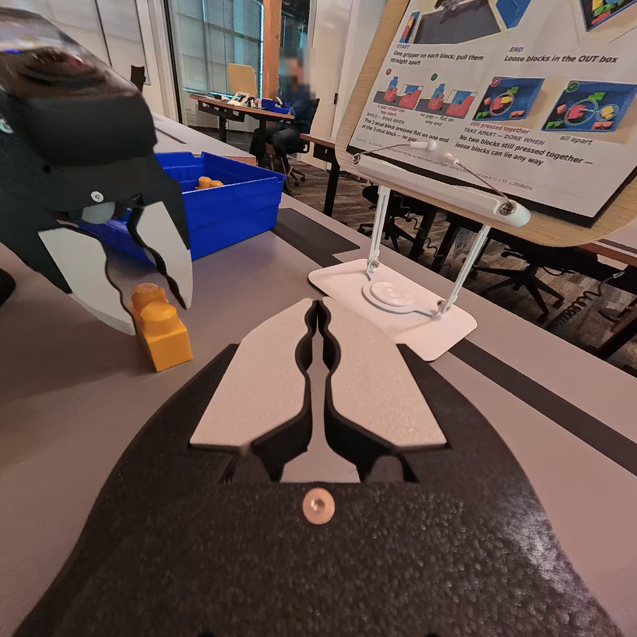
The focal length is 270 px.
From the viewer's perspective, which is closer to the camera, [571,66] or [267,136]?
[571,66]

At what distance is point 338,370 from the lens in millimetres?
85

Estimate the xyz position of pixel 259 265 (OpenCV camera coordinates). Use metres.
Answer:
(-0.095, -0.085, 0.428)

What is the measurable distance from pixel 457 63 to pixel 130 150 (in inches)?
13.17

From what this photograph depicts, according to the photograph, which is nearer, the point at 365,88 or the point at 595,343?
the point at 365,88

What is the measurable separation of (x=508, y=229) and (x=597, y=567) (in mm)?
261

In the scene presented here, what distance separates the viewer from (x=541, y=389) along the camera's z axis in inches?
12.03

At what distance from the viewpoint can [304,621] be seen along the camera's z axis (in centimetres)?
3.8

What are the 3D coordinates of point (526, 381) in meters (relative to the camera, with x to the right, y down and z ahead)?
(0.243, 0.073, 0.312)

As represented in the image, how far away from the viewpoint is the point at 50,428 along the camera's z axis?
0.629ft

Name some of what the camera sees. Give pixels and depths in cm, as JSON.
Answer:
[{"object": "person", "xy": [305, 117], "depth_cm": 337.4}]

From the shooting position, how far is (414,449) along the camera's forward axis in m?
0.06

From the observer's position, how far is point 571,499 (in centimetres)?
21.1

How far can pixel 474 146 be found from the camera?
26.3 cm

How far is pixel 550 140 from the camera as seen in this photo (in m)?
0.22

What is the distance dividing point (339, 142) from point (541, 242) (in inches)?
11.33

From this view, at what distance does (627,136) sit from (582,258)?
55.20 inches

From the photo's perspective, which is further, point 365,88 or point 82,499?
point 365,88
